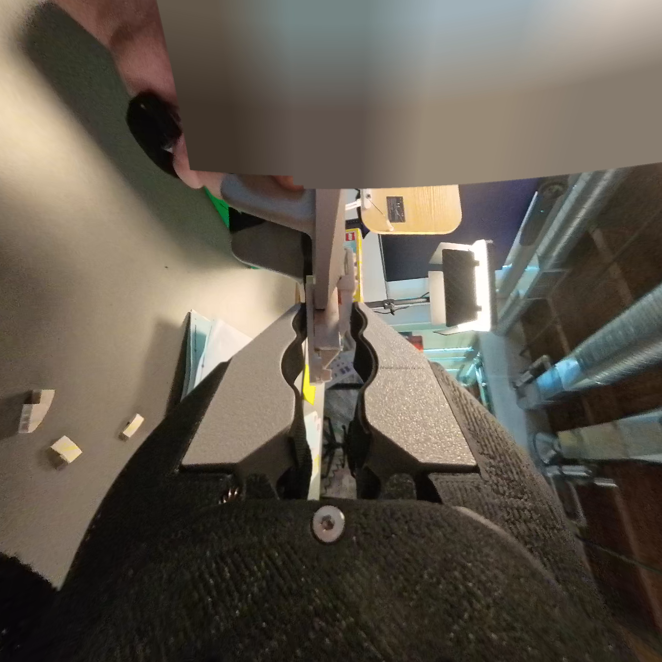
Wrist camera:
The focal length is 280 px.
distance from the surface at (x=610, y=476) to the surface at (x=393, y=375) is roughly 454 cm
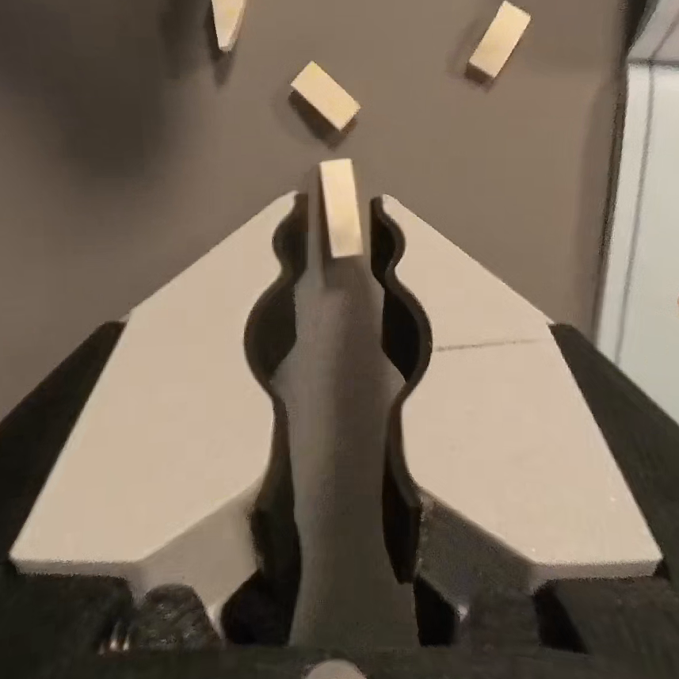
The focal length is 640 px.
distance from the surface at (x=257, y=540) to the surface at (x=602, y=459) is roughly 4 cm
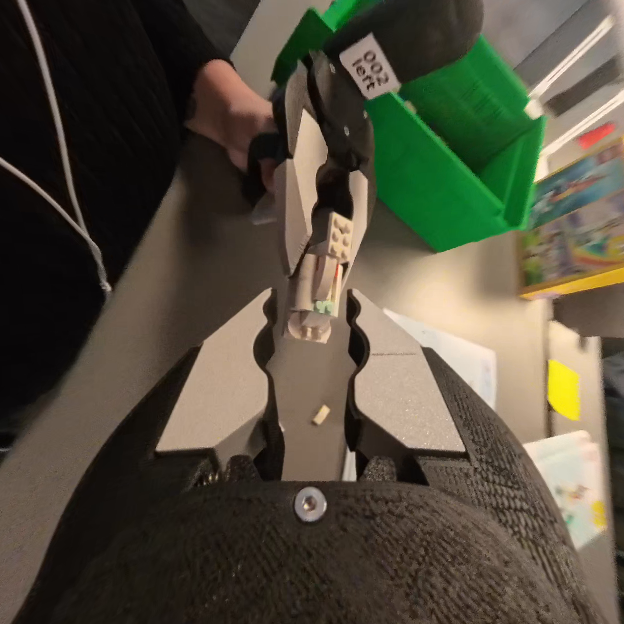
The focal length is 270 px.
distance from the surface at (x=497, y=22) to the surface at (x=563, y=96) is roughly 134 cm
